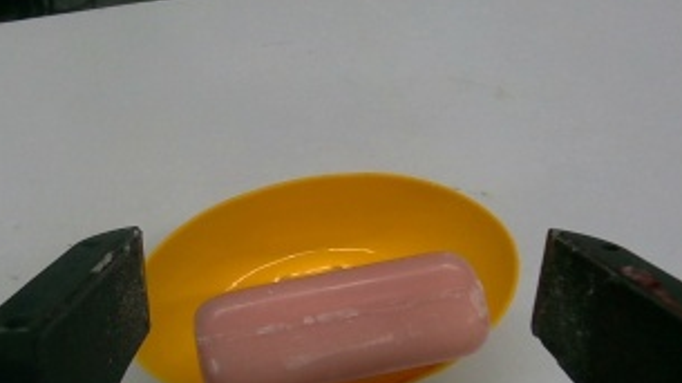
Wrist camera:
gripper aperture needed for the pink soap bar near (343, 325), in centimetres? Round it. 3 cm
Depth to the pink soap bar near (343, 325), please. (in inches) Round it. 5 in
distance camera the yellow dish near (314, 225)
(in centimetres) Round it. 18 cm
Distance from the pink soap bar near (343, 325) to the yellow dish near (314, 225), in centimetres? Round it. 6 cm
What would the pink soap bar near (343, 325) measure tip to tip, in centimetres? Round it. 7 cm
